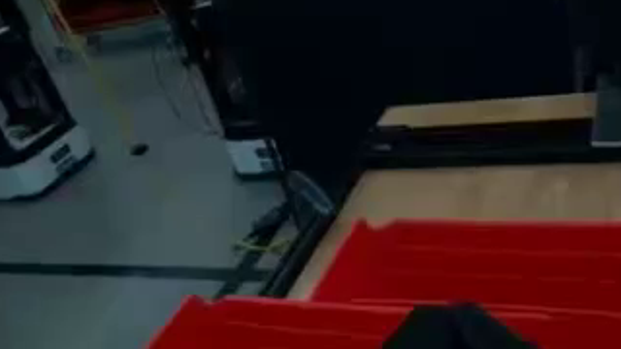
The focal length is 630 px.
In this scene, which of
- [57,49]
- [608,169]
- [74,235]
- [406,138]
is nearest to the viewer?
[608,169]

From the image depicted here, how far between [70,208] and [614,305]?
11.030 ft

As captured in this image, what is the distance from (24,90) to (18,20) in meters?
0.39

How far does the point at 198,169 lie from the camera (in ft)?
11.28

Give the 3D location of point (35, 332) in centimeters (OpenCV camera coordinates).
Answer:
(-105.6, 61.8, 253.7)

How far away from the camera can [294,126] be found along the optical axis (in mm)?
1605

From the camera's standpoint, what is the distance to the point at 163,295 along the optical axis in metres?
2.50

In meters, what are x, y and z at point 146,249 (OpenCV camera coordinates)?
(-0.714, 0.334, 2.864)

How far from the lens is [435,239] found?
51.8cm

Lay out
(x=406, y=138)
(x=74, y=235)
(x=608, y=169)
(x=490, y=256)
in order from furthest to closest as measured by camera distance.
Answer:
(x=74, y=235)
(x=406, y=138)
(x=608, y=169)
(x=490, y=256)

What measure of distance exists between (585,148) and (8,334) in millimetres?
2494

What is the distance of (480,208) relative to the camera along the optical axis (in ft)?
2.27

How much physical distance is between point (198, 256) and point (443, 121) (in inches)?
76.34

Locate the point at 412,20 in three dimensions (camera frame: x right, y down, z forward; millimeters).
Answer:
(220, -329, 1350)

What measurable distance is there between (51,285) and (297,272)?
243.4cm

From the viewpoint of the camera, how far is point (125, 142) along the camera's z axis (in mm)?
4084

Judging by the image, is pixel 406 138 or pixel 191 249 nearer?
pixel 406 138

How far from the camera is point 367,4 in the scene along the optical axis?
137.5 centimetres

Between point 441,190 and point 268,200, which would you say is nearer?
point 441,190

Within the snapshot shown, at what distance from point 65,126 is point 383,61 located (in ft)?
9.29

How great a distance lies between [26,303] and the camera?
275.3 centimetres

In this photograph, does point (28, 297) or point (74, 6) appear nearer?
point (28, 297)

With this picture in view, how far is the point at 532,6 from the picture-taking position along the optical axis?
4.089 feet
